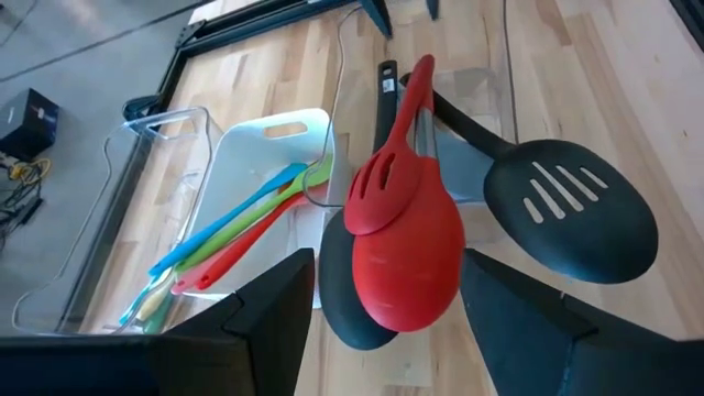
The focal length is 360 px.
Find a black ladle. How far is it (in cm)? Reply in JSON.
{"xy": [568, 207], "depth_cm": 18.5}
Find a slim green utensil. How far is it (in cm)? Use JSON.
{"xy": [319, 176], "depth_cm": 38.8}
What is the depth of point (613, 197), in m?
0.18
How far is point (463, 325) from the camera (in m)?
0.29
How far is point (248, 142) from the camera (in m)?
0.41
